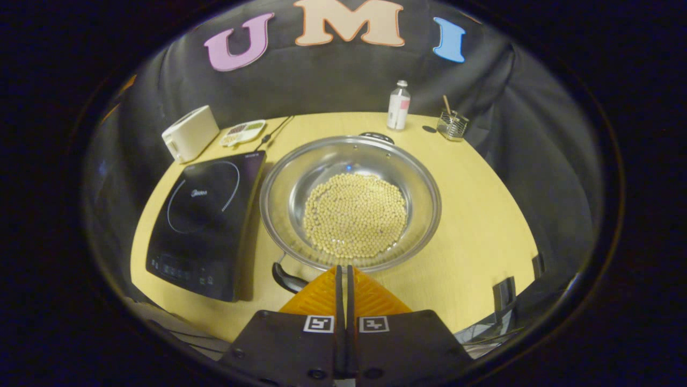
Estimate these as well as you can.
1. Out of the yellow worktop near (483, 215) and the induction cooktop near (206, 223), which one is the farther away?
The yellow worktop.
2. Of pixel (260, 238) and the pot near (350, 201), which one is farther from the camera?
The pot near (350, 201).
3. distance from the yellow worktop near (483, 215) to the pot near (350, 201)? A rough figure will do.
Roughly 31 centimeters.
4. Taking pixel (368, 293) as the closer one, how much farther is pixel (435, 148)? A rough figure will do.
Roughly 36 centimeters.
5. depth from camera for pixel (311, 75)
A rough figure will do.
Roughly 45 centimeters.
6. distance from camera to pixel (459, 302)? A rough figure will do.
Roughly 18 centimeters.
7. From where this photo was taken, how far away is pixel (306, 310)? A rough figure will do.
Roughly 8 centimeters.
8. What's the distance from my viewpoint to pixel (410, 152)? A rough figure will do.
Roughly 44 centimeters.
